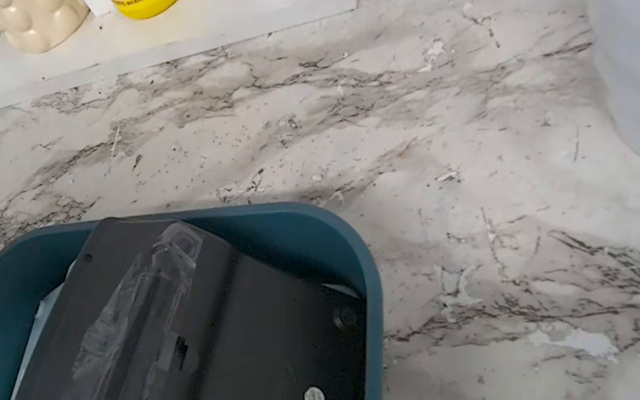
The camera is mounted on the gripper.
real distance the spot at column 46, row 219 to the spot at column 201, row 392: 26.6 centimeters
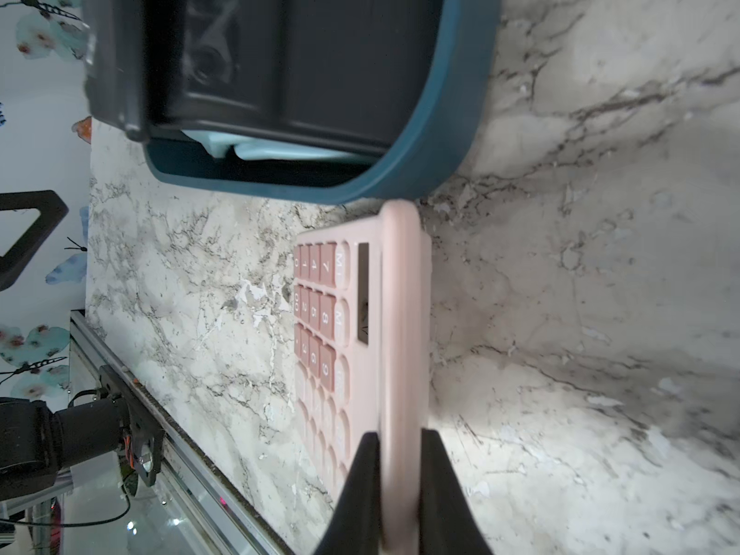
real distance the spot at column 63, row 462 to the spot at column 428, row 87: 51.7 centimeters
